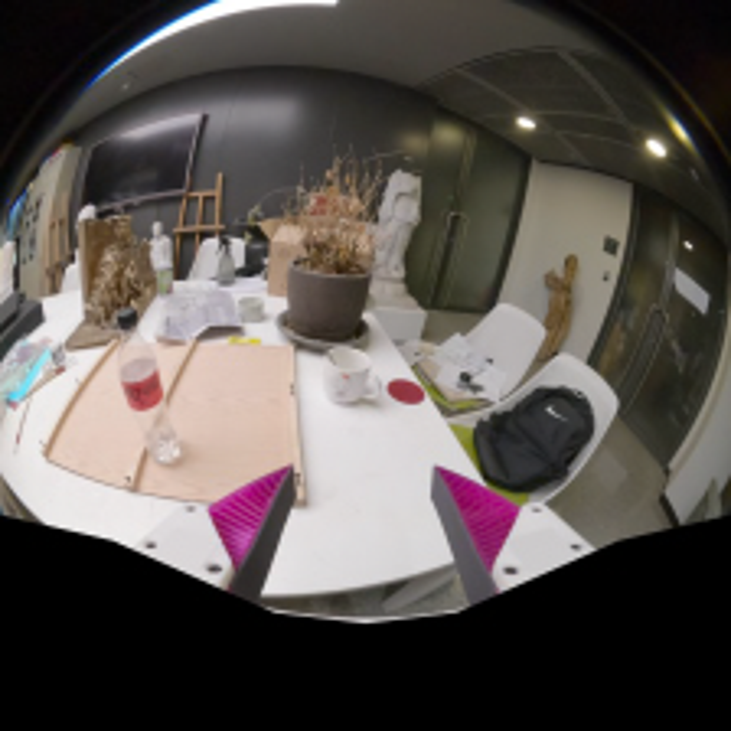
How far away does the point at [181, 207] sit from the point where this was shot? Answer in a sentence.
The camera depth at the point at [181, 207] is 6.2 feet.

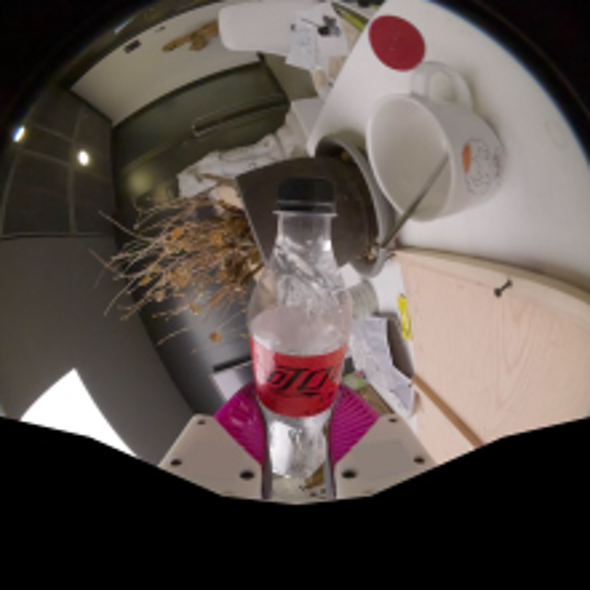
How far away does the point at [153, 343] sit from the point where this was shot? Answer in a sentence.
The camera depth at the point at [153, 343] is 8.1 feet.

